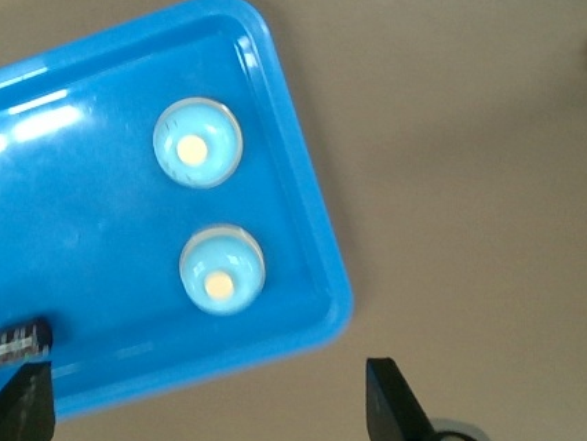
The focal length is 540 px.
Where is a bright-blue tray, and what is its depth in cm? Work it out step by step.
Location: (10, 195)
Edges: (37, 57), (149, 393)
Apparent span = √((149 - 37)² + (393 - 57)²) = 354 px
Real span ≈ 26.5 cm
Depth = focal length × real span / apparent span = 540 × 26.5 / 354 = 40.4 cm
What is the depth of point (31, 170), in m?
0.41
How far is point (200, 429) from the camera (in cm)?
45.4
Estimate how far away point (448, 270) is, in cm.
41.7
